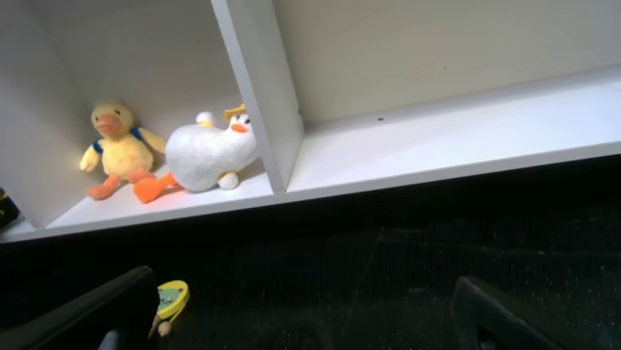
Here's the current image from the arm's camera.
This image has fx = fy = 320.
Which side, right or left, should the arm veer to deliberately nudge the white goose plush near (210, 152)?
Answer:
Left
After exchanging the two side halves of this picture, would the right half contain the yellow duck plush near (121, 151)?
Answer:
Yes
